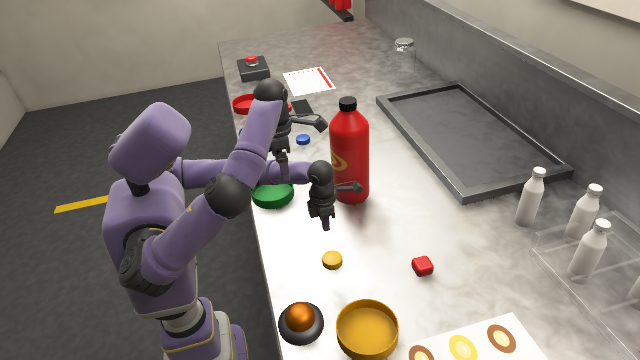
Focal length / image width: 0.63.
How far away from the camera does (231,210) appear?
2.334ft

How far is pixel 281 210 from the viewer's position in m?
1.373

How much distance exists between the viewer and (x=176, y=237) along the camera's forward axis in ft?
2.411

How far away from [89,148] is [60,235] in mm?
1085

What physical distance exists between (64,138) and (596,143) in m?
3.961

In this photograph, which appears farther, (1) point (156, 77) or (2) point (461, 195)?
(1) point (156, 77)

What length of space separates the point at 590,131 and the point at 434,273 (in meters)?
0.675

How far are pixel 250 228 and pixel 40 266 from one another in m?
1.263

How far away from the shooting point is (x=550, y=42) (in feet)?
5.468

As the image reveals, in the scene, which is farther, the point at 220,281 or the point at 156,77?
the point at 156,77

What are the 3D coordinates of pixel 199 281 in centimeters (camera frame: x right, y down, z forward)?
(-66.8, 56.2, 225.3)

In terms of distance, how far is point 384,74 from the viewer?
215.3 centimetres

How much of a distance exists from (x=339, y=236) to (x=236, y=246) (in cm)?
132.7

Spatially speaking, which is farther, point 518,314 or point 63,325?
point 63,325

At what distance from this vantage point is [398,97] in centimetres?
186.3

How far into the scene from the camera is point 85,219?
2.746 m

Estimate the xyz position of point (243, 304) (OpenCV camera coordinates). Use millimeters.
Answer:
(-397, 647, 2112)

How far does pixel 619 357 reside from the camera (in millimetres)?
902

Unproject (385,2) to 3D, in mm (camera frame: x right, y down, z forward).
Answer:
(408, -1107, 2535)

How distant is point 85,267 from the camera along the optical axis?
2403mm

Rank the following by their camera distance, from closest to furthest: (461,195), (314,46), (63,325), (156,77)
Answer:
(461,195) → (63,325) → (314,46) → (156,77)

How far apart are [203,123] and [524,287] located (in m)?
3.145

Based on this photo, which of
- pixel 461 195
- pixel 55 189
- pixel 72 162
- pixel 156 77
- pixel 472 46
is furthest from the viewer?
pixel 156 77
